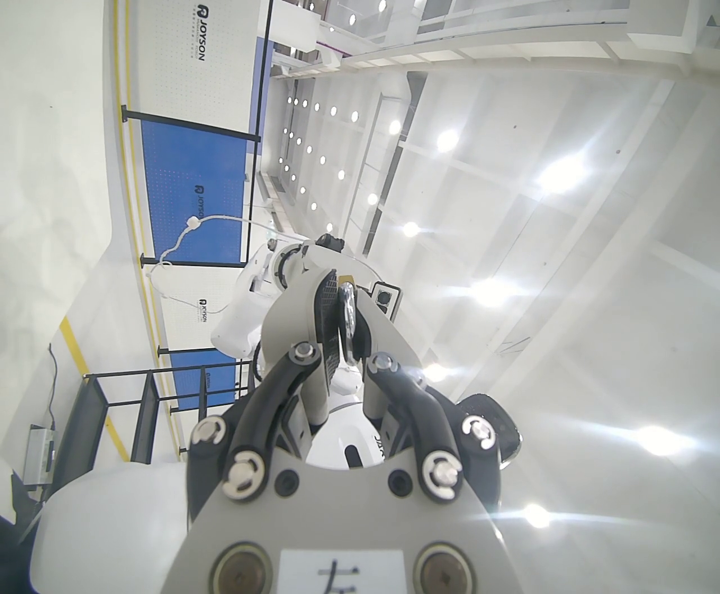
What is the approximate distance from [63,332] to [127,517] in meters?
1.891

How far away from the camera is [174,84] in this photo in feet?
7.270

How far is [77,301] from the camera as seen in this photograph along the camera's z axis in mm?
1736

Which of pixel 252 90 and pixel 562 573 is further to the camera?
pixel 562 573

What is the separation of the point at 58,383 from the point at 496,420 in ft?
7.313

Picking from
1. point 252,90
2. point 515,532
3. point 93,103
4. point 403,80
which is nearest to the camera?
point 93,103

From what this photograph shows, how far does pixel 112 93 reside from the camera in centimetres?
201.6

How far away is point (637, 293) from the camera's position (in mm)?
4052

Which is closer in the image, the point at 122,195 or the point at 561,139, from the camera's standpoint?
the point at 122,195

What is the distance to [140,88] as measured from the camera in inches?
85.16

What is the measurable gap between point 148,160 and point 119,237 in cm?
80.9

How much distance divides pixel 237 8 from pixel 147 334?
3.717 meters

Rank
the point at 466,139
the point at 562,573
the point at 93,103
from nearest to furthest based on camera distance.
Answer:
the point at 93,103 → the point at 562,573 → the point at 466,139

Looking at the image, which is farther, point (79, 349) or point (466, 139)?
point (466, 139)

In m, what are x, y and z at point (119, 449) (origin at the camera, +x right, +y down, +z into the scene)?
(-2.290, 1.517, 2.509)

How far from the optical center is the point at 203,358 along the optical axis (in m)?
4.277

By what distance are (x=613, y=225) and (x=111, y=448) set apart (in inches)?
304.65

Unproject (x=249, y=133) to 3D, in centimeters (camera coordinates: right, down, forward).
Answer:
(-100.9, -164.8, 264.2)

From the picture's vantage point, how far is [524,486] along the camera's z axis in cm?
548.7

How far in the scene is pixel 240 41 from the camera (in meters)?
2.163

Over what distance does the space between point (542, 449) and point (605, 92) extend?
22.519 ft

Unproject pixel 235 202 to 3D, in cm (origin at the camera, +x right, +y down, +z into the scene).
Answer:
(-130.4, -108.6, 304.4)

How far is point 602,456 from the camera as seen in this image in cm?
429.1
